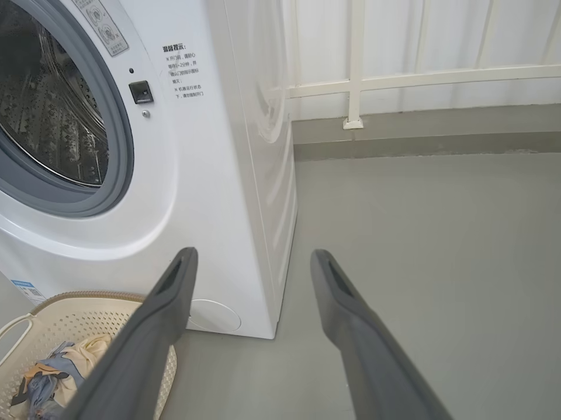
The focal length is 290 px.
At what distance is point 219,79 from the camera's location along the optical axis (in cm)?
26.1

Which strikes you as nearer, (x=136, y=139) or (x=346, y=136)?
(x=136, y=139)

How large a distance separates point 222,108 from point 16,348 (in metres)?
0.549

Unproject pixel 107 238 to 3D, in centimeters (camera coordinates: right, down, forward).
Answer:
(-28.4, 4.7, 44.4)

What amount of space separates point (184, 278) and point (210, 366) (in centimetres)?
50.8

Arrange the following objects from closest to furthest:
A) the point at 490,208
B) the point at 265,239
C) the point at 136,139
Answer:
the point at 136,139 → the point at 265,239 → the point at 490,208

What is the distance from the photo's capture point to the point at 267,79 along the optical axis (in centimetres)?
41.1

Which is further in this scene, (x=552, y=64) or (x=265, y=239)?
(x=552, y=64)

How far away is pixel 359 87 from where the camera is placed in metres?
0.994

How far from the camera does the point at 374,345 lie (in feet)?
0.225

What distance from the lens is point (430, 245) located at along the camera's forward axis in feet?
2.249

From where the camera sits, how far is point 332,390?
465mm

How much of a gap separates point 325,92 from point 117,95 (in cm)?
82.9

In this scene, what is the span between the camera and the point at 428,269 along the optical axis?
63.6 centimetres

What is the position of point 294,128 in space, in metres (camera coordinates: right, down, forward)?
(0.055, -0.321, 1.141)

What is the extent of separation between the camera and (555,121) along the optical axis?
0.926 metres

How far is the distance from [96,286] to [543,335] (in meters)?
0.774

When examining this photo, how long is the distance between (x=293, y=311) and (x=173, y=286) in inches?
21.19

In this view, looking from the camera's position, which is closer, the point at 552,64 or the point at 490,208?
the point at 490,208

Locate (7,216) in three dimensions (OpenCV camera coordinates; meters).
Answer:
(-0.480, 0.012, 0.446)

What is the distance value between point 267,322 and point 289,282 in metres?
0.159

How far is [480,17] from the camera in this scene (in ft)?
2.856

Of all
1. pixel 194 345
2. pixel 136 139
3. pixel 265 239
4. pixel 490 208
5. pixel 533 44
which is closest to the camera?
pixel 136 139
